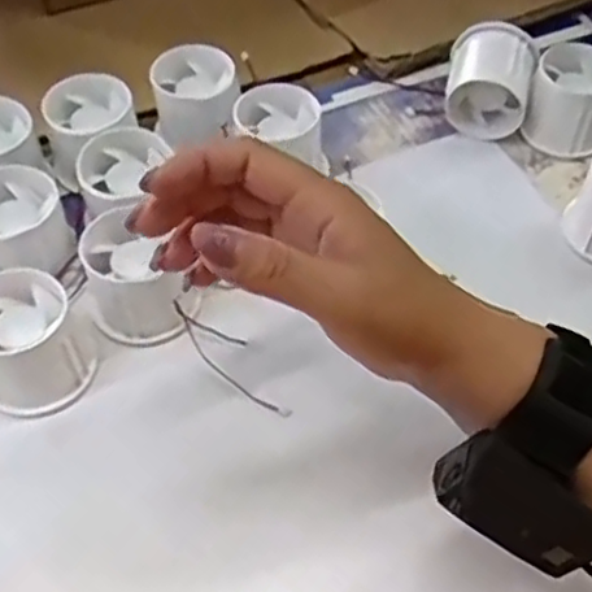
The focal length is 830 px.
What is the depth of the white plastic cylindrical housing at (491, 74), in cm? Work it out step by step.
Edge pixels: (493, 20), (493, 141)
Actual size ≈ 7.7 cm
Apparent size = 141 - 20 = 121 px
Depth = focal length · actual size / apparent size = 830 · 7.7 / 121 = 52.8 cm
